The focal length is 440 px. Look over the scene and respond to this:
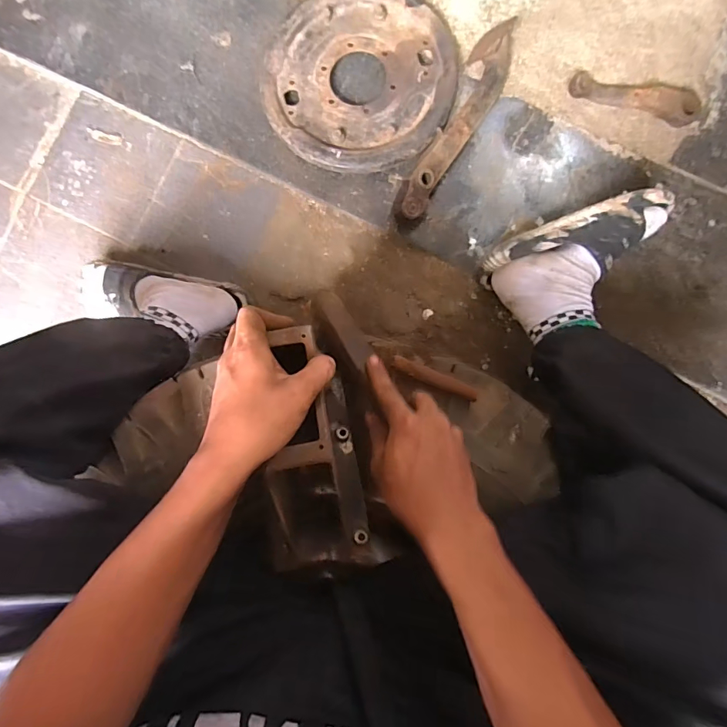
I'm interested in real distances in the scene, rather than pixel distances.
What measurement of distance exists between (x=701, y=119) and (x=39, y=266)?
1053 mm

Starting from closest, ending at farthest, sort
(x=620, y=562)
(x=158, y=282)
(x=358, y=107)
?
(x=620, y=562) < (x=158, y=282) < (x=358, y=107)

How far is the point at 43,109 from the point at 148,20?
21.9cm

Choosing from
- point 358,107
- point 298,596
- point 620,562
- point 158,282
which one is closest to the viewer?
point 620,562

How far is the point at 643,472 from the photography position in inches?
16.49

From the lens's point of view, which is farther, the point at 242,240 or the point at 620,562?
the point at 242,240

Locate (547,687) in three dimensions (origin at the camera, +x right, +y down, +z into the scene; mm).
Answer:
(122, 215, 306)

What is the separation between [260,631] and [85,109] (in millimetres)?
785

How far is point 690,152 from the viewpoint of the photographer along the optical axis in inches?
26.90

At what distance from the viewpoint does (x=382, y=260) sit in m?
0.697

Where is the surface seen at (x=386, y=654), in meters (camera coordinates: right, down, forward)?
(0.020, 0.255, 0.399)

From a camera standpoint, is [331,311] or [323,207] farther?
[323,207]

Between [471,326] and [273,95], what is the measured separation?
464 millimetres

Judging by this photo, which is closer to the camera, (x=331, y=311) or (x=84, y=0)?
(x=331, y=311)

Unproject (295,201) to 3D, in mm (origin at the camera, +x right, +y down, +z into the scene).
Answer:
(-107, -255, 689)

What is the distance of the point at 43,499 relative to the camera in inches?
14.13

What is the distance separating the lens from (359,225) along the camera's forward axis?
2.274 feet

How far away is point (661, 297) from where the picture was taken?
27.03 inches

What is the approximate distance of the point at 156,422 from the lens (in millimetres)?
511

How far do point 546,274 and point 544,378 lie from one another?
5.57 inches

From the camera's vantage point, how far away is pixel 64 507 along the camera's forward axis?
1.230ft

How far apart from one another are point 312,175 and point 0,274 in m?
0.525

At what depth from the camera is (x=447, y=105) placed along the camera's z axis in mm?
662
